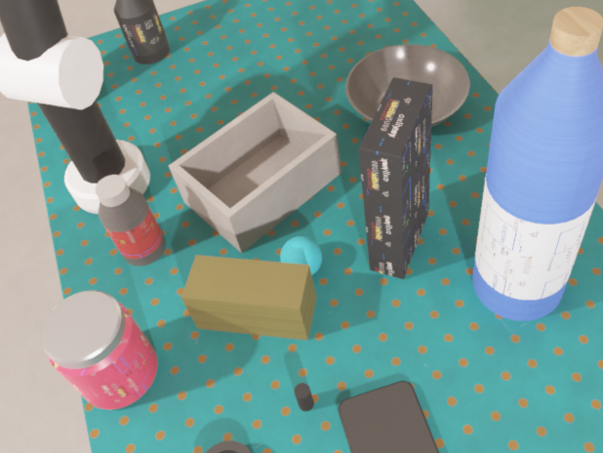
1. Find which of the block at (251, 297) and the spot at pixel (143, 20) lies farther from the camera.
spot at pixel (143, 20)
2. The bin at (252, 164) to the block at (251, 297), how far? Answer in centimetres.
22.5
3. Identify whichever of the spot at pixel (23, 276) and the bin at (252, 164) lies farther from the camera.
spot at pixel (23, 276)
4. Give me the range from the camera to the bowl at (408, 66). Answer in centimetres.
83.3
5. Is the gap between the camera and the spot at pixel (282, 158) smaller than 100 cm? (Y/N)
Y
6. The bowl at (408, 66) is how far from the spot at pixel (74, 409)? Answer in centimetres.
118.5
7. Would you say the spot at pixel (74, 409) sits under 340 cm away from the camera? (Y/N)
Y
